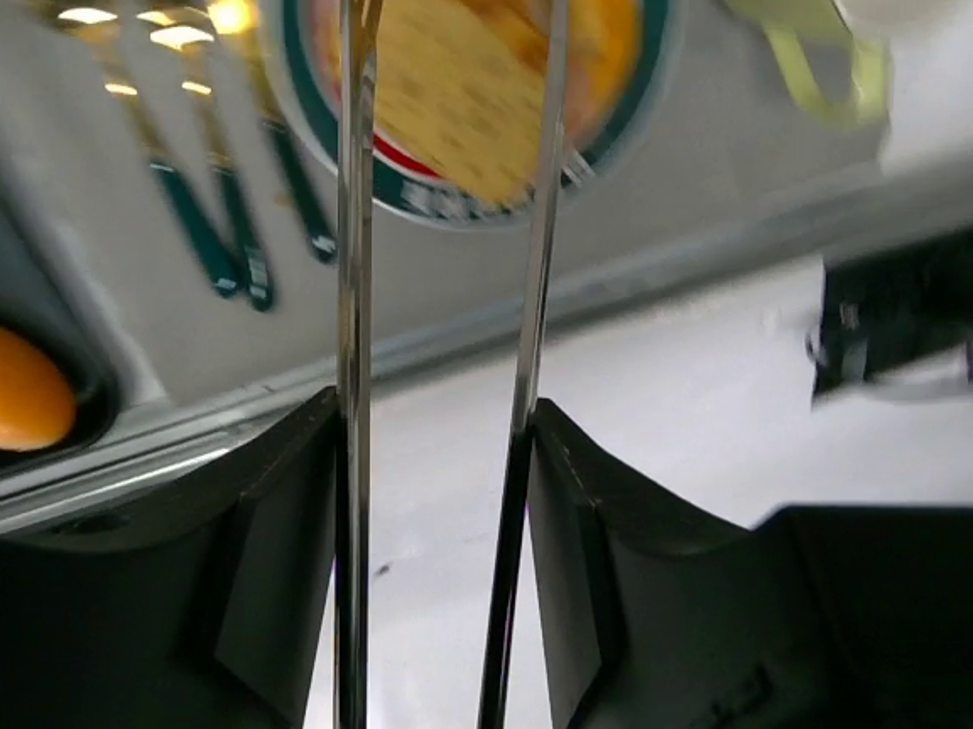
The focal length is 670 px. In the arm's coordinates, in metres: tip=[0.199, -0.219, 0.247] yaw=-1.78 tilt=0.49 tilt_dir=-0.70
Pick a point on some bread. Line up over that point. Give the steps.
Bread: at (451, 90)
Spot straight below the gripper: (348, 179)
Gap right in the picture: about 0.043 m
Gap up in the picture: about 0.048 m
Picture right, in the arm's axes = (cos(yaw), sin(yaw)) = (cos(-1.78), sin(-1.78)) = (-0.208, -0.978)
Picture up, in the arm's axes = (-sin(yaw), cos(yaw)) = (0.978, -0.208)
Move = gap right * picture right + gap up * picture up = 0.043 * (-0.208, -0.978) + 0.048 * (0.978, -0.208) = (0.038, -0.052) m
Goal = tip + move = (0.199, -0.219) + (0.038, -0.052) = (0.237, -0.271) m
Distance to move = sqrt(0.038^2 + (-0.052)^2) = 0.064 m
Lined up already (within 0.02 m)? 0.064 >= 0.02, so no
